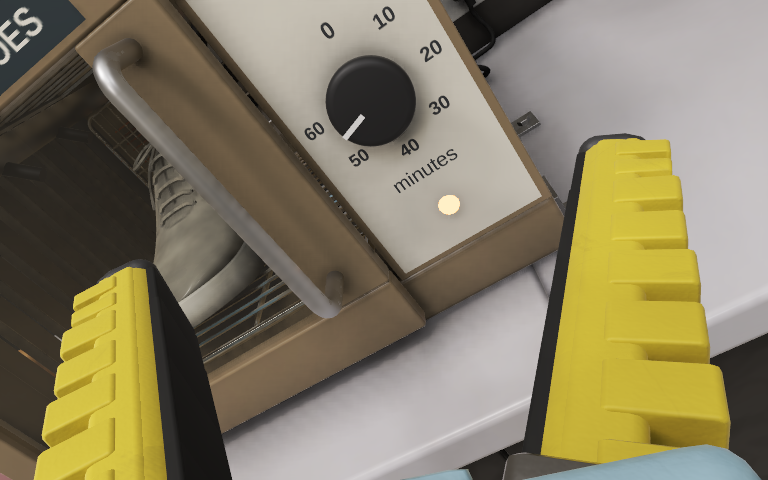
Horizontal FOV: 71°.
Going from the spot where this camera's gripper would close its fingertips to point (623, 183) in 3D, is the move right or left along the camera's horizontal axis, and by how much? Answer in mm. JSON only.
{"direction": "right", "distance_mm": 50}

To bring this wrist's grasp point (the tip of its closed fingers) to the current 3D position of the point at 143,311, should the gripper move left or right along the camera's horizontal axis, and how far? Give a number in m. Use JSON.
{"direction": "left", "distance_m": 0.049}

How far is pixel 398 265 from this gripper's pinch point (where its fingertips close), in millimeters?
180

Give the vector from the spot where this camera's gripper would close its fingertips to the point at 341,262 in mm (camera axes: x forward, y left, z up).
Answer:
(157, 20, -11)

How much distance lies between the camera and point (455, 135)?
27.8cm

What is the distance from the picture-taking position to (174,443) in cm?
8.2

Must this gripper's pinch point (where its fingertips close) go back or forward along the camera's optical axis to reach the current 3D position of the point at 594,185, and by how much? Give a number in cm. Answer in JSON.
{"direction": "back", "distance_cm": 3.3}

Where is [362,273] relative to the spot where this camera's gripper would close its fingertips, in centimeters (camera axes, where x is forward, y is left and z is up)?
(16.2, 0.8, -1.7)

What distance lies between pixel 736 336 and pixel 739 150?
0.114 meters

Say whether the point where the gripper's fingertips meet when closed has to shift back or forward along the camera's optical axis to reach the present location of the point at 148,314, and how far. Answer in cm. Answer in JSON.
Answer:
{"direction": "back", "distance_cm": 2.4}

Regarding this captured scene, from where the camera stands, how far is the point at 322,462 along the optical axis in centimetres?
30.4

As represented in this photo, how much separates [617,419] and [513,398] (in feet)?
0.680

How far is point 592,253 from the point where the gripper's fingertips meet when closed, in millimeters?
64

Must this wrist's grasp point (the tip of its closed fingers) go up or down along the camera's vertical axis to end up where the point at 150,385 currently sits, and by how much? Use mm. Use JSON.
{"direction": "down", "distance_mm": 24}

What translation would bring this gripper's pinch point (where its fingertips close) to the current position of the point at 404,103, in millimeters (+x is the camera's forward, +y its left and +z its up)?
(106, -13, 64)

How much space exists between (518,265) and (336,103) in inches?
5.87

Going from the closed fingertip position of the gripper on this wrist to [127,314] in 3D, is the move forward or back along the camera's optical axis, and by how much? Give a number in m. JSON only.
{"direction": "back", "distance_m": 0.025}

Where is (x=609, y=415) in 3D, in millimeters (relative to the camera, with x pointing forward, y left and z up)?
(63, -27, -21)

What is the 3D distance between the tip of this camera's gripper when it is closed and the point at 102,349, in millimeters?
65

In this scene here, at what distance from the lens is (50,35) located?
233mm
